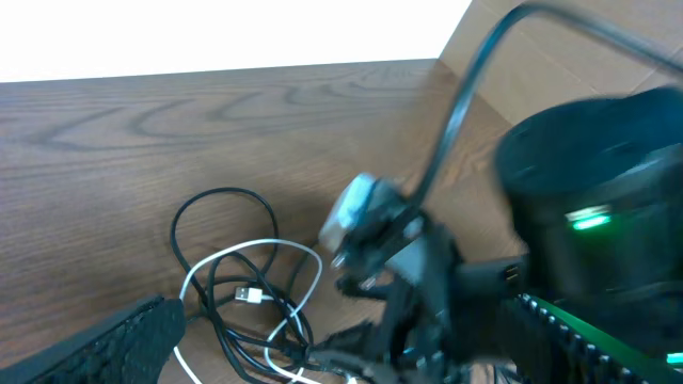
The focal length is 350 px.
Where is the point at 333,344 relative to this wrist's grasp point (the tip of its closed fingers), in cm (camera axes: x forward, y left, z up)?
(12.6, 0.6, -6.3)

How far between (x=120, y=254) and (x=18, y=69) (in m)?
0.273

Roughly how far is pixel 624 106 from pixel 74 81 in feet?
1.839

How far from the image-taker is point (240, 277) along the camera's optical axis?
1.183 feet

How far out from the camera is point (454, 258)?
22.5cm

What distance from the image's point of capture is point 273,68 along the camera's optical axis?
63.1 centimetres

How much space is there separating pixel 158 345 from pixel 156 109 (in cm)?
45.7

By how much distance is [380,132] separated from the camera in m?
0.630

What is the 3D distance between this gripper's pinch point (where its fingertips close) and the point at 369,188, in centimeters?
9.8

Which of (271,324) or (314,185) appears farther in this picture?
(314,185)

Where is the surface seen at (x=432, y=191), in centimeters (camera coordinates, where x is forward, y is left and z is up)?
(57.7, -14.8, 0.2)

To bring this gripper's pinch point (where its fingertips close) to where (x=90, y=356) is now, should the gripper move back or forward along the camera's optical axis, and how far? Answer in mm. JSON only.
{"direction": "back", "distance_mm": 32}

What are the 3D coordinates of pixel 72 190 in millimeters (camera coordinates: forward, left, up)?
(352, 279, 2)

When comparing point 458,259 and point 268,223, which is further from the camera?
point 268,223

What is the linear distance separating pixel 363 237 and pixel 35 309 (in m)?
0.293

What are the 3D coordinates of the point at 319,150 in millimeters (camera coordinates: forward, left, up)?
(535, 37, 64)

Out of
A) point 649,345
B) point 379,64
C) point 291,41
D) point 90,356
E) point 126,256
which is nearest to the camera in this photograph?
point 90,356

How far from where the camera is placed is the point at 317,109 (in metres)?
0.602

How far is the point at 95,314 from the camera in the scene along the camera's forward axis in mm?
293

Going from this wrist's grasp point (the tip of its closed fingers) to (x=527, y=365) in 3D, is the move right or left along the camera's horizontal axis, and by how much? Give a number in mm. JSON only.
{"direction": "right", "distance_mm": 46}

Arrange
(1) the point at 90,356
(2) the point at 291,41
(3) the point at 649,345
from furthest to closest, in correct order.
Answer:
(2) the point at 291,41 > (3) the point at 649,345 > (1) the point at 90,356

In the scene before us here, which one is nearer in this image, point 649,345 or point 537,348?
point 537,348

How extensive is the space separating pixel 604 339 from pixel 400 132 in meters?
0.605

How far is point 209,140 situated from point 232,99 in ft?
0.331

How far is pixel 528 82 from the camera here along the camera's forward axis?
81.5 centimetres

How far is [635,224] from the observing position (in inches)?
4.24

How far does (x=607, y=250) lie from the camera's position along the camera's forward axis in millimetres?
113
